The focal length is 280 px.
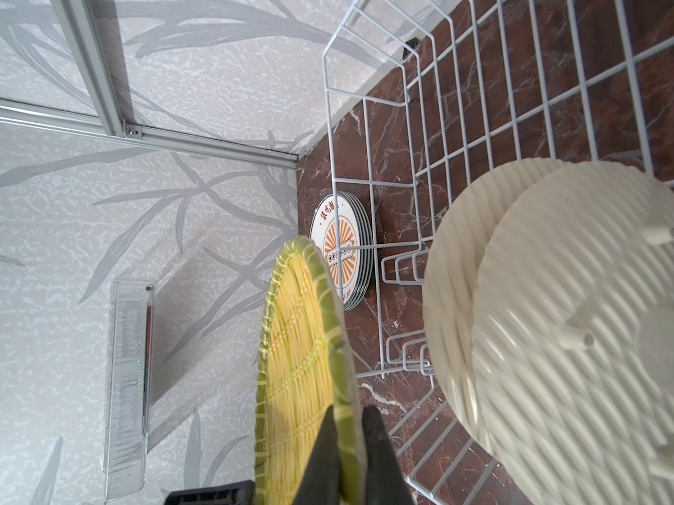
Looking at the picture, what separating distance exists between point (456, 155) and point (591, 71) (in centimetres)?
12.9

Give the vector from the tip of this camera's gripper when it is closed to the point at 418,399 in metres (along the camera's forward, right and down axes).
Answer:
(0.286, 0.107, 0.136)

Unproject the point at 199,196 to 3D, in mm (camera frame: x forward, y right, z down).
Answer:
(713, -335, -127)

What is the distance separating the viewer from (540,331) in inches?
4.88

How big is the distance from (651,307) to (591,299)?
0.104 ft

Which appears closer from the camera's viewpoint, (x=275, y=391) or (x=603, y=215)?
(x=603, y=215)

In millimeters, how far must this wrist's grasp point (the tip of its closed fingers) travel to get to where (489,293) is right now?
83

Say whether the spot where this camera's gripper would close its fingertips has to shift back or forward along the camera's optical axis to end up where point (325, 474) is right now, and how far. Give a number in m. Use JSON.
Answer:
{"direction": "back", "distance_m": 0.030}

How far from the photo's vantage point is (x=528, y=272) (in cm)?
12.9

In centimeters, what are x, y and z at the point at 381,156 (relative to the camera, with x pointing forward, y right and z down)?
(45.0, 7.1, -14.3)

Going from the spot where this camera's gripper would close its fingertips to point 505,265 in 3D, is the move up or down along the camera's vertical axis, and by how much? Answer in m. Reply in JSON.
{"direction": "up", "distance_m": 0.046}

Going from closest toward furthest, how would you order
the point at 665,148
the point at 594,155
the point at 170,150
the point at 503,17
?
the point at 665,148 < the point at 594,155 < the point at 503,17 < the point at 170,150

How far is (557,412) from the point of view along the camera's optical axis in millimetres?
122

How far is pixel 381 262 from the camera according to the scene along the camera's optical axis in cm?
42.0

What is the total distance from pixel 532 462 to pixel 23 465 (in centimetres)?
83.1

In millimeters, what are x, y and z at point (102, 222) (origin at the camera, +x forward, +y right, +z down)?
(623, -493, -58)

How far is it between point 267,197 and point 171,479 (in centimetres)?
65.8

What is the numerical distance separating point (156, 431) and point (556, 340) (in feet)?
2.600

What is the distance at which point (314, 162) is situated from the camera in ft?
2.184

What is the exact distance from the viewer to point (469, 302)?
13.8 centimetres

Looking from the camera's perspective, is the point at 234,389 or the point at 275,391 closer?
the point at 275,391

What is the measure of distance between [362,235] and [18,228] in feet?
2.139

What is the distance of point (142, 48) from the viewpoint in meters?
0.442

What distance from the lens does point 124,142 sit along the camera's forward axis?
645 mm

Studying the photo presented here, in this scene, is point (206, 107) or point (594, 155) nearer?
point (594, 155)

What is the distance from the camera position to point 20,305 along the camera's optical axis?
0.557 meters

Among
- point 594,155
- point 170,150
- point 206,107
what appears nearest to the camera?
point 594,155
